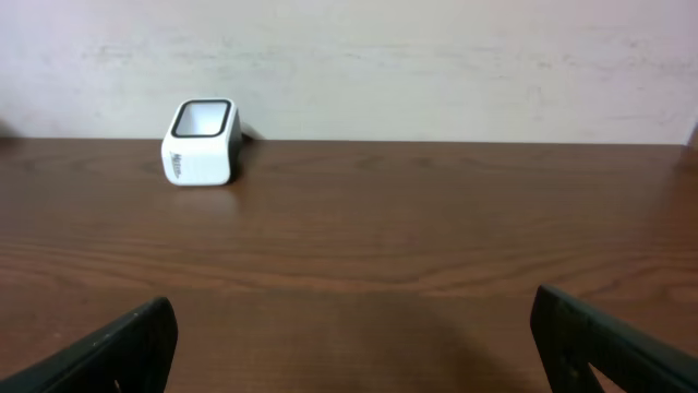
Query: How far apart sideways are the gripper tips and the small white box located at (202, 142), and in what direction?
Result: Close to 188 mm to the left.
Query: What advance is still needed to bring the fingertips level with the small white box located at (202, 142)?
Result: Estimated 369 mm.
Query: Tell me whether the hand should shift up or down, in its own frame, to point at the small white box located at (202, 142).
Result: You'd move down.
